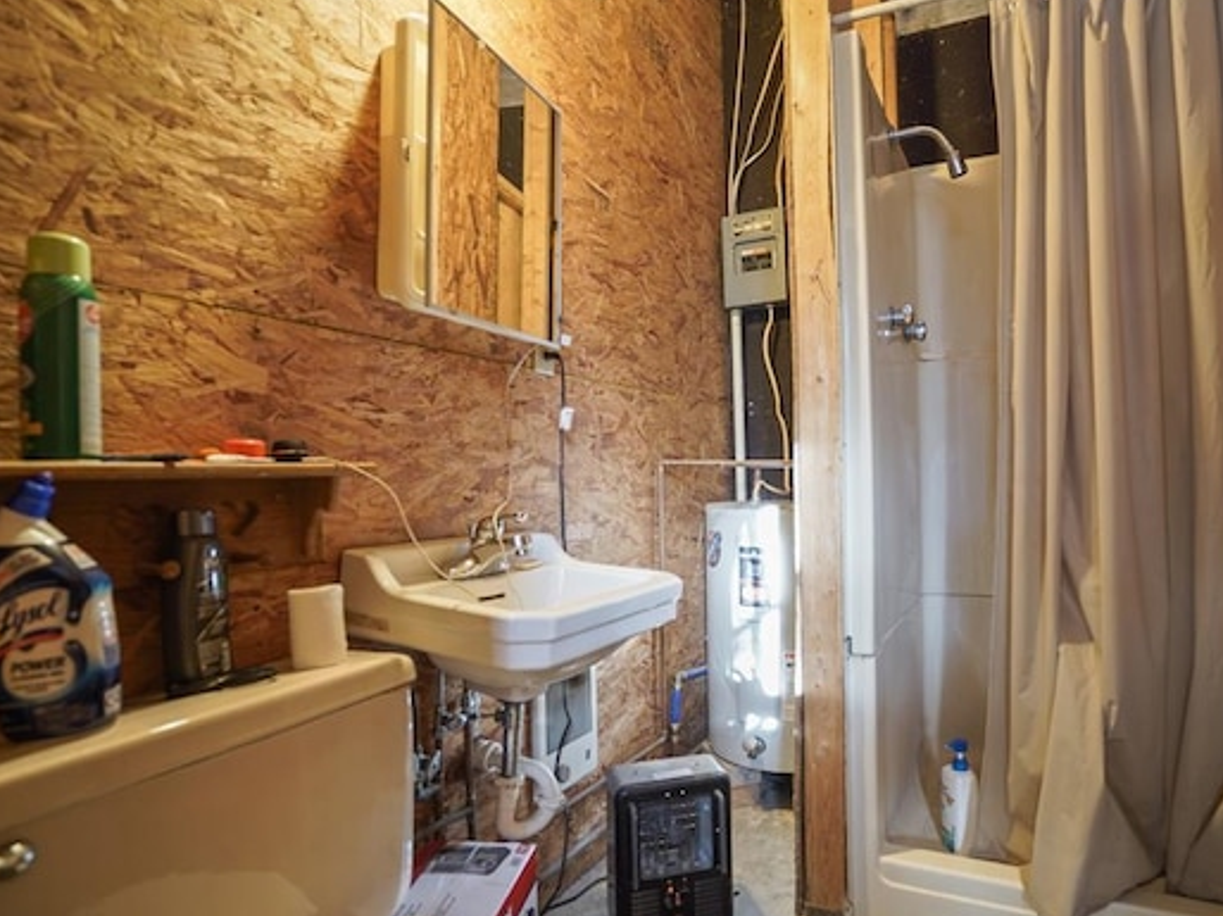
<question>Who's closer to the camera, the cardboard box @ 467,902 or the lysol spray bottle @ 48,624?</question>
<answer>lysol spray bottle</answer>
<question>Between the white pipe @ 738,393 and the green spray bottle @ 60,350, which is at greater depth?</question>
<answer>white pipe</answer>
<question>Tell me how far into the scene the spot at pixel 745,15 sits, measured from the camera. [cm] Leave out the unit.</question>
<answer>224.2</answer>
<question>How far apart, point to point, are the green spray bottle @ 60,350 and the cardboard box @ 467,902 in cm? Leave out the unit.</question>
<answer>85.8</answer>
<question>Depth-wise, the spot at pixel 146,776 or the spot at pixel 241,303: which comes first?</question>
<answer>spot at pixel 146,776</answer>
